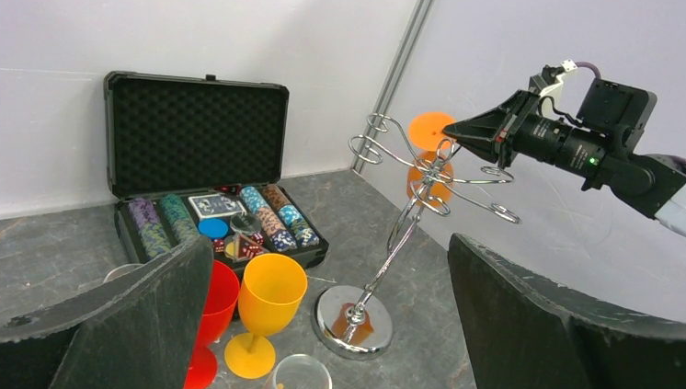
Looking at this photo, what's the depth of the spot at (397,186)? I need it in cm. Answer in JSON.
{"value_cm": 110.9}
Camera-to-spot at (623,284) range? I need it in cm. Answer in JSON.
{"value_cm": 75.7}
How far off is the spot at (130,264) from whoever took this picture? I need it in cm. Answer in JSON.
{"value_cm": 62.4}
Tell me how much more distant the spot at (679,281) is than the spot at (39,70). I need it in cm. Answer in JSON.
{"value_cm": 12.9}
is the spot at (167,191) further away than 50 cm from cam
Answer in JSON.
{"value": true}
Tell me how far into the scene the spot at (294,93) sits, measured from the camera. I need it in cm. Answer in JSON.
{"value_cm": 89.9}
How far apart are the spot at (397,186) and the spot at (167,191) in real space, point to point? I need it in cm. Answer in JSON.
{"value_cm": 61.2}
